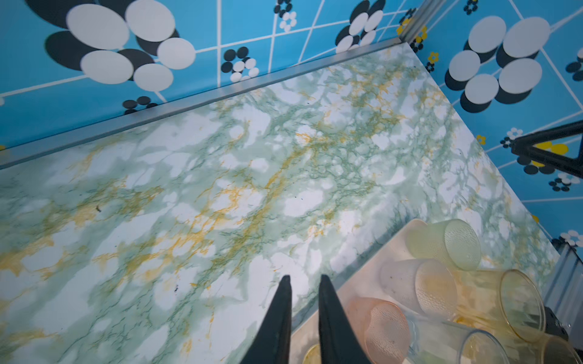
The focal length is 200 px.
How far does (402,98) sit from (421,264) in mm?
413

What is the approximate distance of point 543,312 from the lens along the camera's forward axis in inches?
11.40

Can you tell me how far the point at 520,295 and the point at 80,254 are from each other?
2.011 feet

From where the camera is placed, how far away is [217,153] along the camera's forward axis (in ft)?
1.213

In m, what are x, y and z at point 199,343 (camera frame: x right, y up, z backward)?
(-0.145, -0.226, -0.281)

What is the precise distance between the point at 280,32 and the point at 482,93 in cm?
59.4

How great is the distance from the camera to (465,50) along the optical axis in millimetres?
583

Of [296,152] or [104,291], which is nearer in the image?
[104,291]

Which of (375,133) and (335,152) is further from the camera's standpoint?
(375,133)

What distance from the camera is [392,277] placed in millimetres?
339

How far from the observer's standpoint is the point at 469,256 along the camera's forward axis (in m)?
0.331

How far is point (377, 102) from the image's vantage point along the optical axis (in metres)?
0.525

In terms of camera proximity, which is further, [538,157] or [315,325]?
[315,325]

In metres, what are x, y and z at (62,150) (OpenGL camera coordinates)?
(-0.362, 0.025, -0.305)

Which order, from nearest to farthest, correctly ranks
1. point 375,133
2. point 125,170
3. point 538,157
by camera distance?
1. point 538,157
2. point 125,170
3. point 375,133

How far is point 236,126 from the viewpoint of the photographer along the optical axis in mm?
395

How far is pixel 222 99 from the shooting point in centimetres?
41.3

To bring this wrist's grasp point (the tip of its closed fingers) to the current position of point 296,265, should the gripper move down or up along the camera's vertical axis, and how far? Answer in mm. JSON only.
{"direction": "down", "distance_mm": 104}

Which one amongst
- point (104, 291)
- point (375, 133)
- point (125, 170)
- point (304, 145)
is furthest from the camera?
point (375, 133)

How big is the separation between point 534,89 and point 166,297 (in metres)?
0.870

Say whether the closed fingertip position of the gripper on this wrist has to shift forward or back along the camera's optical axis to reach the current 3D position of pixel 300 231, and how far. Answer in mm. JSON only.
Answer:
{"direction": "forward", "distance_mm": 274}

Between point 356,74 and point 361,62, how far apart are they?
4.5 cm

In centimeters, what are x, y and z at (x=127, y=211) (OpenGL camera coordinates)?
(-26.4, -6.0, -30.4)

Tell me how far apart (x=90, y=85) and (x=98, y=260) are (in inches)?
9.19

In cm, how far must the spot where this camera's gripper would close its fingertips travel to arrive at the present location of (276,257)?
26.9

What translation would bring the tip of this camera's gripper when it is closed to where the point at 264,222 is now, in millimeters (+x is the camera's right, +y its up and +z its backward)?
(-69, -36, -262)

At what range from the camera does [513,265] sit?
0.484 m
